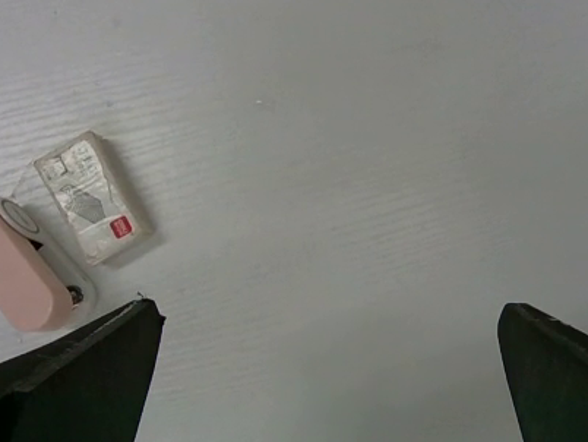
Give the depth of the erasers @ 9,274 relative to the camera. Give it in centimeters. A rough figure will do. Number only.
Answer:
24
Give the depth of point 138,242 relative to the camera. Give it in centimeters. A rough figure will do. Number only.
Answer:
28
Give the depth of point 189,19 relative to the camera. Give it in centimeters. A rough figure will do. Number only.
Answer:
28
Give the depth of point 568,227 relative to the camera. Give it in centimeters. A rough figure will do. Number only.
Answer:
28
